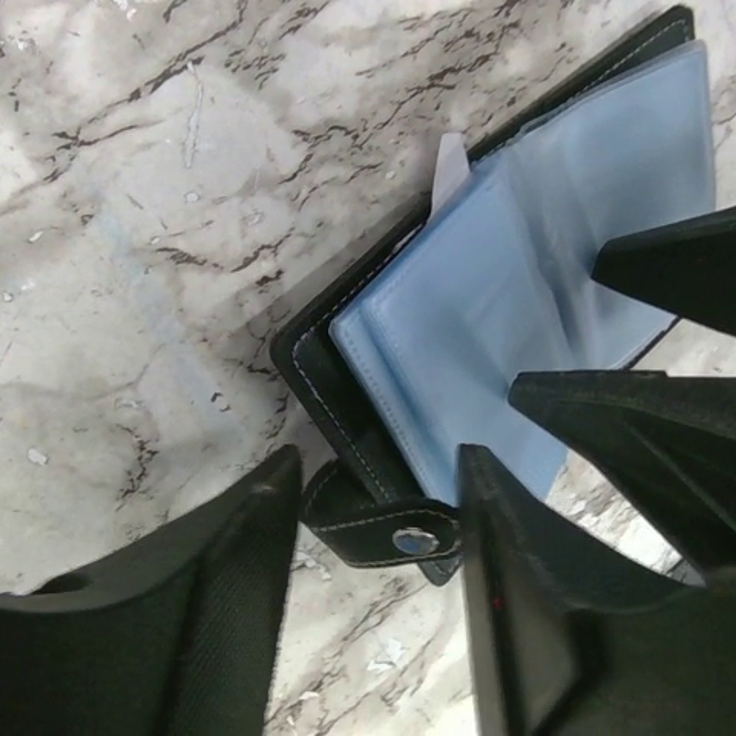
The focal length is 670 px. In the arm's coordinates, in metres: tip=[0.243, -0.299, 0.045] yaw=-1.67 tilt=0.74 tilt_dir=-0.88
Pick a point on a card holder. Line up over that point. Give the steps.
Card holder: at (362, 489)
Spot straight below the gripper: (332, 422)
Offset right in the image ~ 0.007 m
Offset up in the image ~ -0.021 m
Image right, in the arm's axes = (cos(yaw), sin(yaw)) = (cos(-1.67), sin(-1.67)) = (-0.099, -0.995)
Image up, in the arm's axes = (-sin(yaw), cos(yaw)) = (0.995, -0.099)
Move = offset right * image right + offset up * image up = 0.007 * (-0.099, -0.995) + (-0.021) * (0.995, -0.099) = (-0.022, -0.005) m
New position = tip + move = (0.243, -0.299) + (-0.022, -0.005) = (0.221, -0.304) m
Length of the move = sqrt((-0.022)**2 + (-0.005)**2) = 0.023 m
Already lined up (within 0.02 m)? 0.023 >= 0.02, so no
